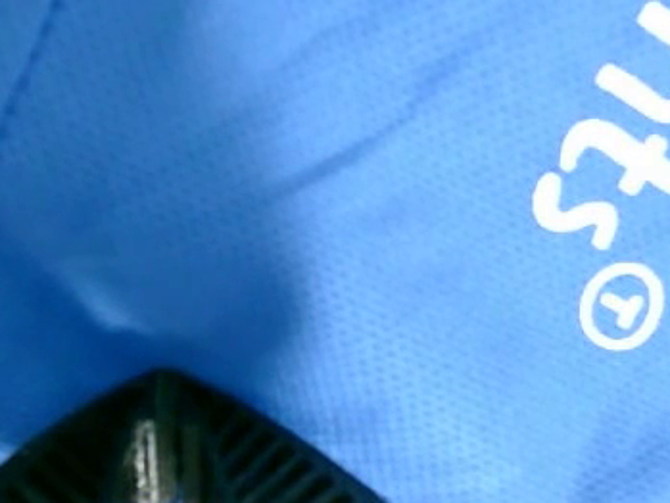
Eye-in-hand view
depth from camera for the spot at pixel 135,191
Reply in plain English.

About 12.2 cm.

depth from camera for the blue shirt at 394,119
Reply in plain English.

About 12.8 cm.

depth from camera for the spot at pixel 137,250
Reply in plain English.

About 12.5 cm.

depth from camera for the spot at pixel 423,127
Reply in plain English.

About 13.0 cm.

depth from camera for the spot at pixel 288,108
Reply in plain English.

About 12.3 cm.

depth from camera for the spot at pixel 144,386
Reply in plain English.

About 12.6 cm.

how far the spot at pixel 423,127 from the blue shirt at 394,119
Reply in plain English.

Roughly 0.5 cm.

